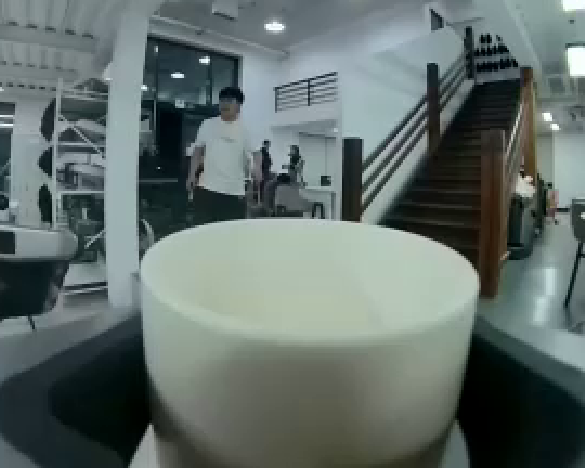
What distance separates the point at [237, 53] from the camera (cm)?
Answer: 782
Tell me which of the point at [27, 3] and the point at [349, 20] is more distant from the lens.
Answer: point at [349, 20]
For the log: distance between the point at [371, 61] and the point at [349, 20] (cm)?
Answer: 507
Quick one: depth of the point at [371, 61] (cm)?
Answer: 330
